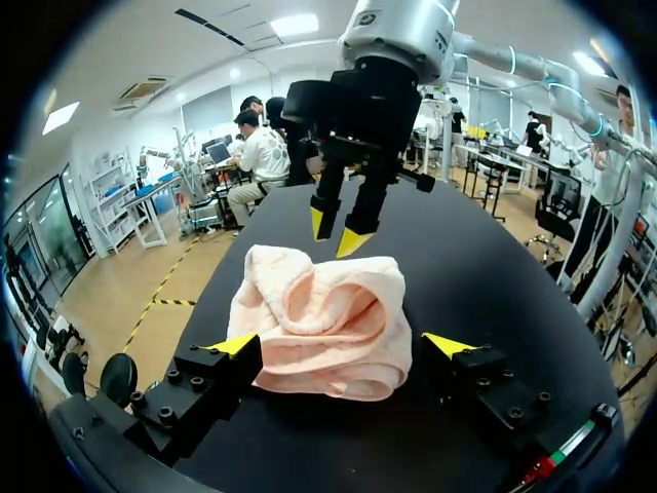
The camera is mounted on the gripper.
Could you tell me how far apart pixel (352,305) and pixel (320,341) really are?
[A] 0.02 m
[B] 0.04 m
[B]

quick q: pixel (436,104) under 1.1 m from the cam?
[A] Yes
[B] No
[B]

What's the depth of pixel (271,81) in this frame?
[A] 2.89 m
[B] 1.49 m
[A]

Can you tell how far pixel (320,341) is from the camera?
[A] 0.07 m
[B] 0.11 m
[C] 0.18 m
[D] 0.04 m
[C]

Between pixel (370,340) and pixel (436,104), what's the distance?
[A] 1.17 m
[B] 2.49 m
[B]

